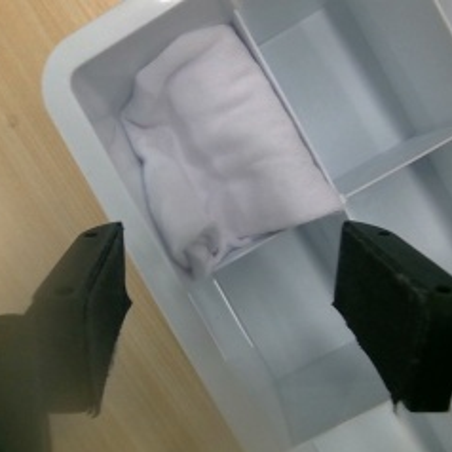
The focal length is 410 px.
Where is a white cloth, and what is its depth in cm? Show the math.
Location: (221, 181)
Edge pixels: (167, 45), (261, 241)
Span in the image = √((261 - 167)² + (241 - 45)²) = 217 px
Physical span ≈ 7.4 cm
Distance = focal length · physical span / span in the image = 410 · 7.4 / 217 = 14.0 cm
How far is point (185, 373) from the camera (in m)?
0.209
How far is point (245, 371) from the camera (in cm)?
14.6
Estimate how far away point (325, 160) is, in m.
0.196
